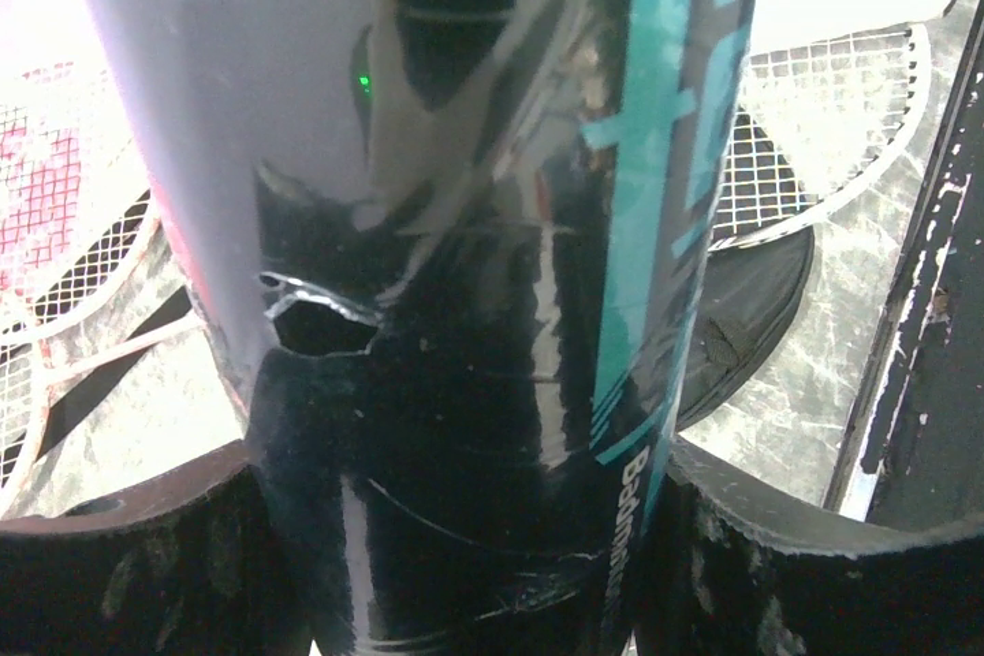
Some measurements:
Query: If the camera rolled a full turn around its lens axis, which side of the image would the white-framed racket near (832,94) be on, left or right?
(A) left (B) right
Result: (B)
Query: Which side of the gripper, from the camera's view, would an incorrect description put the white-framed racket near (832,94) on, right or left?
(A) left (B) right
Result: (A)
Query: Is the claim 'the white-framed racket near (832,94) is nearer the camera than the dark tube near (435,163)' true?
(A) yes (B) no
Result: (B)
